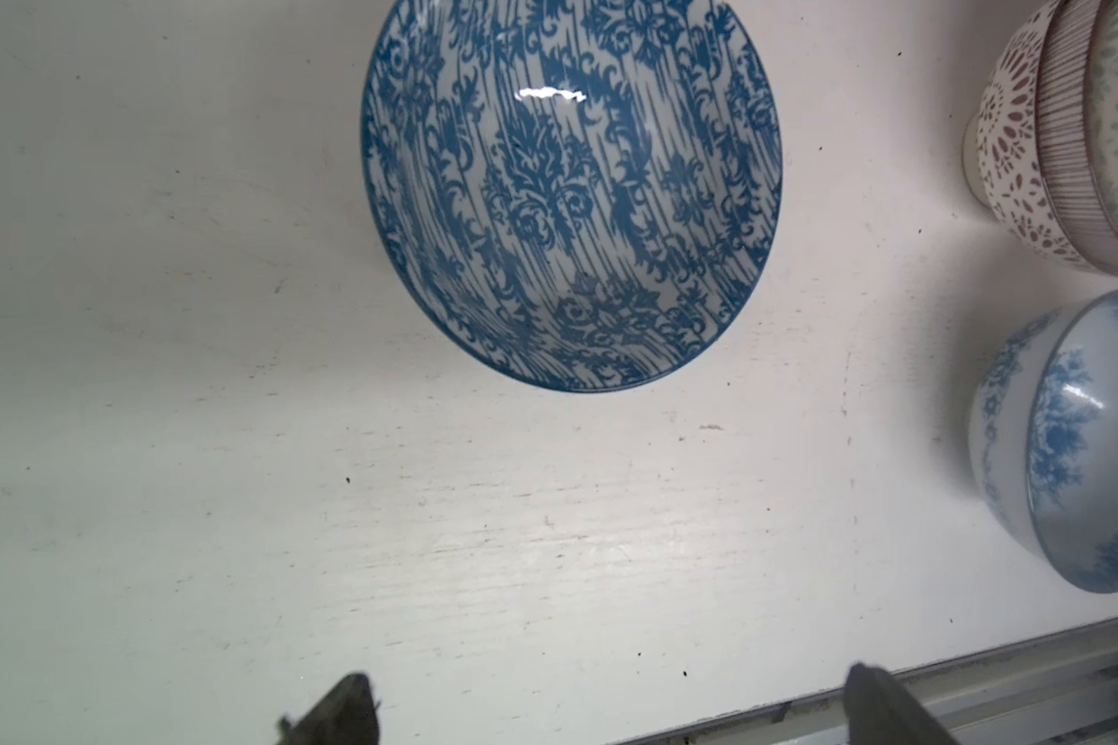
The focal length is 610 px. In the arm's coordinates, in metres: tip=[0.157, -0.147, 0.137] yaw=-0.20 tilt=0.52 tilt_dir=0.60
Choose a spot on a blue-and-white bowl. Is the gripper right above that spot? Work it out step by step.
Blue-and-white bowl: at (1089, 433)
Spot straight below the gripper: (485, 472)
Gap right in the picture ≈ 0.290 m
Gap up in the picture ≈ -0.007 m, ignoring height (the point only appears above the landing spot because of the viewpoint)
Picture right, in the arm's axes = (cos(yaw), sin(yaw)) = (cos(-0.20), sin(-0.20)) = (0.980, -0.199)
Picture up, in the arm's axes = (-sin(yaw), cos(yaw)) = (0.199, 0.980)
Move = gap right × picture right + gap up × picture up = 0.290 × (0.980, -0.199) + (-0.007) × (0.199, 0.980) = (0.283, -0.065) m
New position = tip + move = (0.157, -0.147) + (0.283, -0.065) = (0.440, -0.212) m
Distance to move = √(0.283² + (-0.065)²) = 0.290 m
Lined up (within 0.02 m)? 0.290 ≥ 0.02, so no
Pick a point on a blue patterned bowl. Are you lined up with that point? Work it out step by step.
Blue patterned bowl: at (573, 129)
Spot straight below the gripper: (485, 472)
Gap right in the picture ≈ 0.031 m
Gap up in the picture ≈ 0.111 m
Picture right, in the arm's axes = (cos(yaw), sin(yaw)) = (cos(-0.20), sin(-0.20)) = (0.980, -0.199)
Picture up, in the arm's axes = (-sin(yaw), cos(yaw)) = (0.199, 0.980)
Move = gap right × picture right + gap up × picture up = 0.031 × (0.980, -0.199) + 0.111 × (0.199, 0.980) = (0.052, 0.103) m
New position = tip + move = (0.157, -0.147) + (0.052, 0.103) = (0.209, -0.044) m
Distance to move = √(0.052² + 0.103²) = 0.115 m
Lined up (within 0.02 m)? 0.115 ≥ 0.02, so no
